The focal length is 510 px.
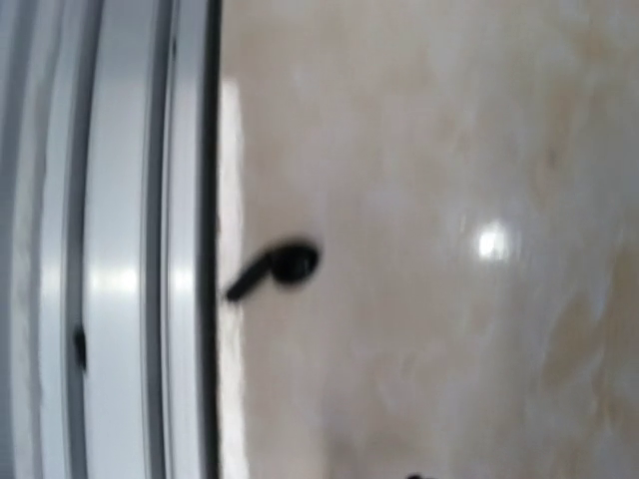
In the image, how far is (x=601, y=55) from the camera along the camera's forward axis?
0.500ft

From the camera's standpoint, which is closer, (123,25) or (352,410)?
(352,410)

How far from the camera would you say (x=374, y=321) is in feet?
0.49

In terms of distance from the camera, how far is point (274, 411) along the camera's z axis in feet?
0.49

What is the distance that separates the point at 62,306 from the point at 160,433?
0.05 metres

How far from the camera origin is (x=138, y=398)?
0.503 ft

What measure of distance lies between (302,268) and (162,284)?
0.147 feet

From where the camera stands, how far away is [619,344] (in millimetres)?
141

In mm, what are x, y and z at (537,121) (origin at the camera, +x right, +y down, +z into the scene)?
(71, -38, 152)

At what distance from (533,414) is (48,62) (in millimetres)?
205

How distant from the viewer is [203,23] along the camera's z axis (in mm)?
167

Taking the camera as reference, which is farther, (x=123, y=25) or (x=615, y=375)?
(x=123, y=25)

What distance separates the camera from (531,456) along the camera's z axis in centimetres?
14.0

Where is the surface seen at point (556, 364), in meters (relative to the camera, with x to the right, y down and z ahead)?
(0.073, 0.038, 0.143)

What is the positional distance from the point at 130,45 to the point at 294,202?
0.08 metres

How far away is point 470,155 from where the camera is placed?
15.3 cm

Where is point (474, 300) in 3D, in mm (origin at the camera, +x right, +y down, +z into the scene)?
(48, 18, 148)

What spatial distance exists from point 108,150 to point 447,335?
0.411 feet

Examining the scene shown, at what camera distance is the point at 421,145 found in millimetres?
155

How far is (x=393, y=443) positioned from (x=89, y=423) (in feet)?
0.32
